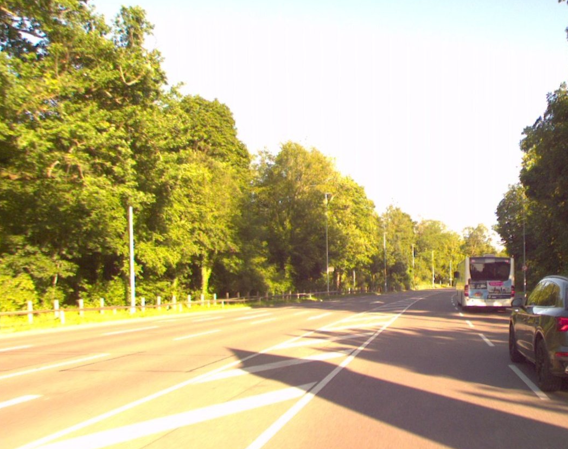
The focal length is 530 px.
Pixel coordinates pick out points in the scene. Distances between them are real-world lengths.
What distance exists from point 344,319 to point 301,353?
11.0 metres

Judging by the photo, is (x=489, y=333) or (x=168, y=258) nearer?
(x=489, y=333)

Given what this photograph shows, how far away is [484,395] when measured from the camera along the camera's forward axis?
6576 mm

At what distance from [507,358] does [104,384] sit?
7373mm

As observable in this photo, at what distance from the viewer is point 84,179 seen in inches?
892

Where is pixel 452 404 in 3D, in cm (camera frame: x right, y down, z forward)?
(213, 225, 620)

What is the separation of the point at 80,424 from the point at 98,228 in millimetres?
25884

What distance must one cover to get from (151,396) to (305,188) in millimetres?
52381

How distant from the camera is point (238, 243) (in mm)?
40615

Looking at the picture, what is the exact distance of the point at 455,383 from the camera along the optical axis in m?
7.60

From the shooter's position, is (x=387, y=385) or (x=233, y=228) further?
(x=233, y=228)

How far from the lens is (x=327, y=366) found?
382 inches

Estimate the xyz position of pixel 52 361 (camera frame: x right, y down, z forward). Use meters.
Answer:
(-4.58, 2.84, 11.91)

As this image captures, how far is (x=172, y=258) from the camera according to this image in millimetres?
35545

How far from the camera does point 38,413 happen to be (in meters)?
7.01

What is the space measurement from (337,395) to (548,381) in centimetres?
290

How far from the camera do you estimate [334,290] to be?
65.8 metres

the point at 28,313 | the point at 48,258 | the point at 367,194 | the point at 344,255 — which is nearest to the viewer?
the point at 28,313

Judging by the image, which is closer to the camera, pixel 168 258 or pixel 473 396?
pixel 473 396

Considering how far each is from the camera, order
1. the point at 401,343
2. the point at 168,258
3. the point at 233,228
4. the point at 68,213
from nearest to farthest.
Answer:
the point at 401,343 → the point at 68,213 → the point at 168,258 → the point at 233,228

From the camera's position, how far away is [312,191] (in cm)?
6032

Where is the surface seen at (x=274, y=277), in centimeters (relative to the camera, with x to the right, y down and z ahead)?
(-48, 545, 5468)

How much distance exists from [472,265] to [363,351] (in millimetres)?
15036
